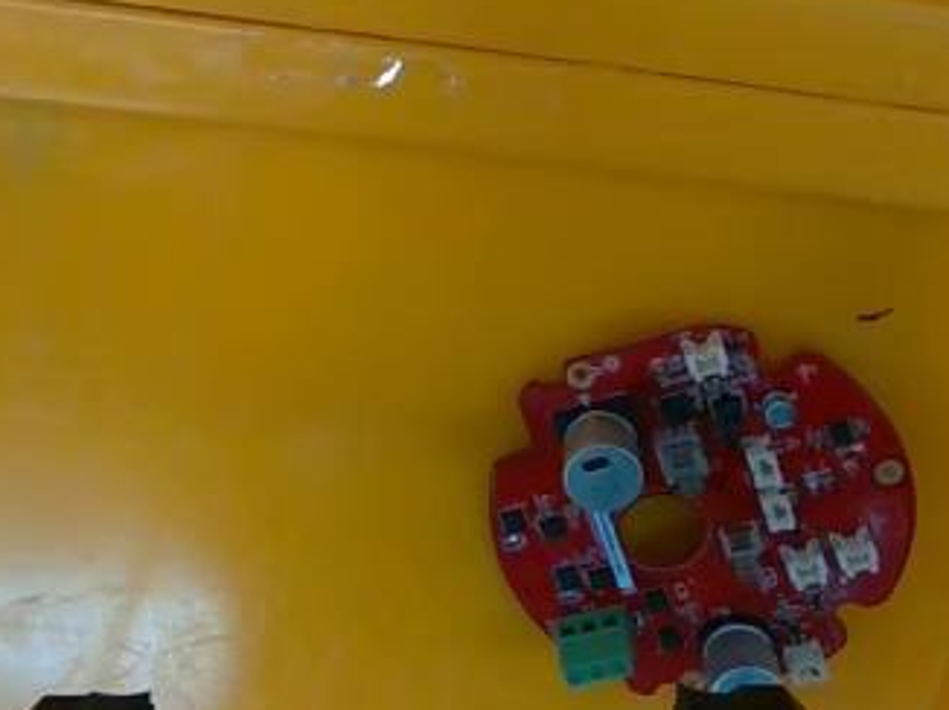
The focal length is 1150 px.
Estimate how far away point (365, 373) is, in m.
0.25
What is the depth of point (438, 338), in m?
0.25
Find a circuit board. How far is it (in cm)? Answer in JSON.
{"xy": [793, 496], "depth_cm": 24.4}
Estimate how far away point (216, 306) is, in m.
0.24
